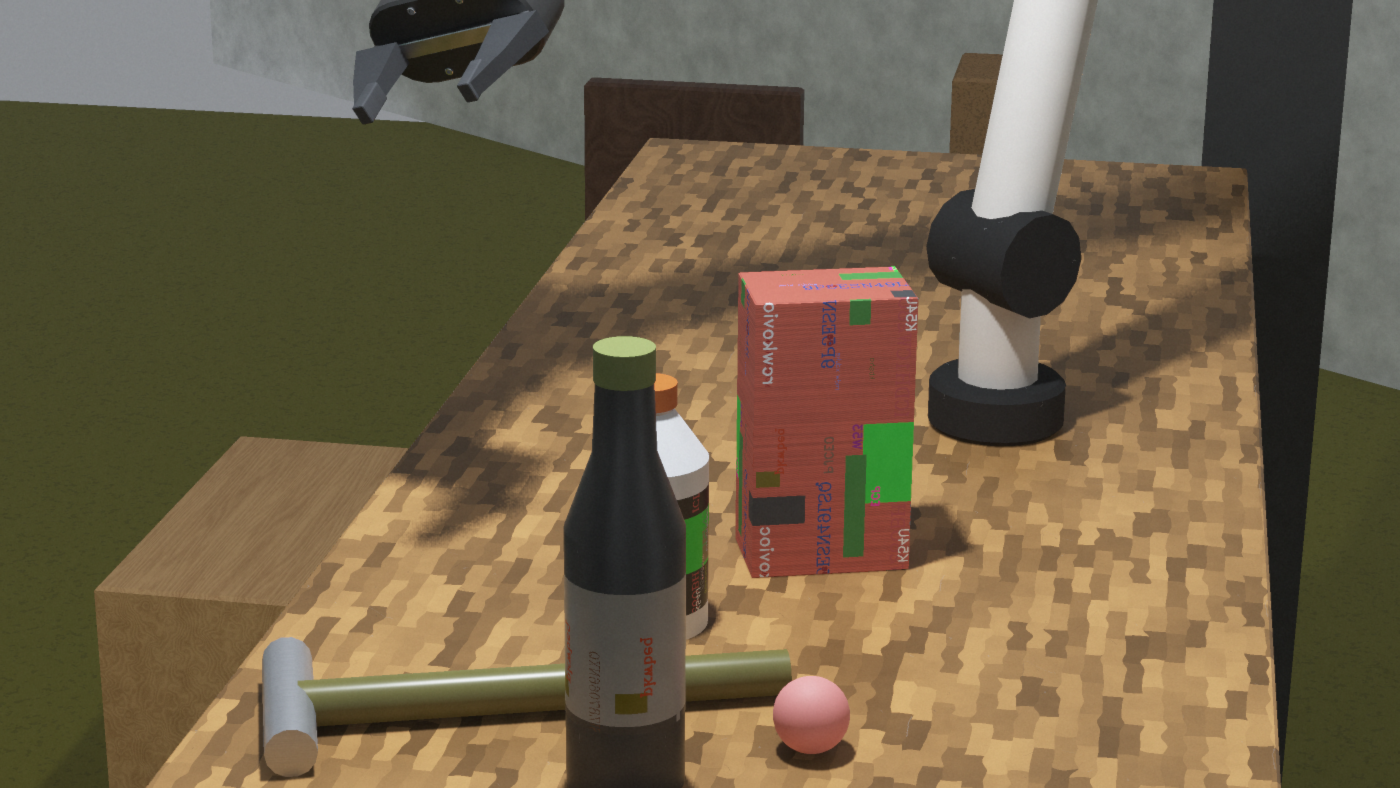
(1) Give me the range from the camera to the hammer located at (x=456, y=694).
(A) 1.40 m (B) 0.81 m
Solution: (A) 1.40 m
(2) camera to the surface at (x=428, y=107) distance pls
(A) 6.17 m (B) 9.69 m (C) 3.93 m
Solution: (A) 6.17 m
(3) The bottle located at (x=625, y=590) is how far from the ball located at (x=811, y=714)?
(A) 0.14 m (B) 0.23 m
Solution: (A) 0.14 m
